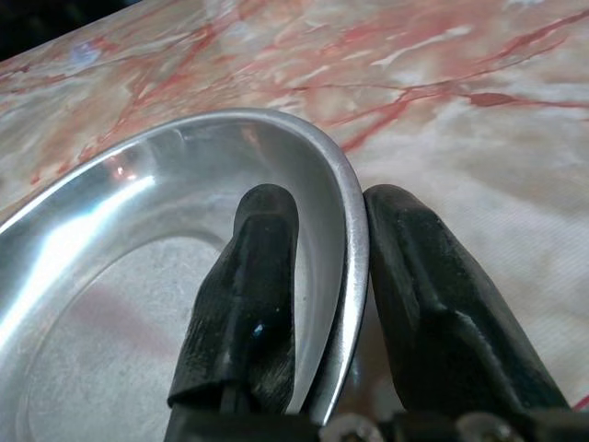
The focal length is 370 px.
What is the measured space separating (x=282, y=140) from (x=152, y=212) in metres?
0.08

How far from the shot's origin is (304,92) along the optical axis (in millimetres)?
254

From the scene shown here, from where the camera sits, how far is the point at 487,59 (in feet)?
0.70

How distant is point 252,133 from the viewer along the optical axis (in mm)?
159

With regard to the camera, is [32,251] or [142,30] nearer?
[32,251]

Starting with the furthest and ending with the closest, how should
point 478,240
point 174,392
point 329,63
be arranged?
point 329,63 → point 478,240 → point 174,392

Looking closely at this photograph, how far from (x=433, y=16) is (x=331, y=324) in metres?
0.28

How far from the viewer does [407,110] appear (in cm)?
20.2

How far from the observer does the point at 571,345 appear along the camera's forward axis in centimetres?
9.9

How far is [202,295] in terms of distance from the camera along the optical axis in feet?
0.22

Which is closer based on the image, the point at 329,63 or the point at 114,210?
the point at 114,210

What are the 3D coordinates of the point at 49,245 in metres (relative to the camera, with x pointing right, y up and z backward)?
(-0.121, -0.014, -0.183)

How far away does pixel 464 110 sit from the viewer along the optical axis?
0.19 metres

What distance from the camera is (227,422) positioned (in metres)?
0.05

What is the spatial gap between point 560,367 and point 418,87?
165 mm

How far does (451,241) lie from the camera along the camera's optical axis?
0.07 meters

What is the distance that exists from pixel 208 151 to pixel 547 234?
140 mm

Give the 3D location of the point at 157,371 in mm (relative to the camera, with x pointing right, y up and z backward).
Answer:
(-48, -55, -132)

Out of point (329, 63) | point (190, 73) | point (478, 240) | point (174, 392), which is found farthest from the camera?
point (190, 73)

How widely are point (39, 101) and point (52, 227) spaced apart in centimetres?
36.8

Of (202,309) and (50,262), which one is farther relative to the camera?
(50,262)

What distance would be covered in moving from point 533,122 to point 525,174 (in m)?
0.04

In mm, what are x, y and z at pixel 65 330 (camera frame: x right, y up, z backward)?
(-100, -50, -163)
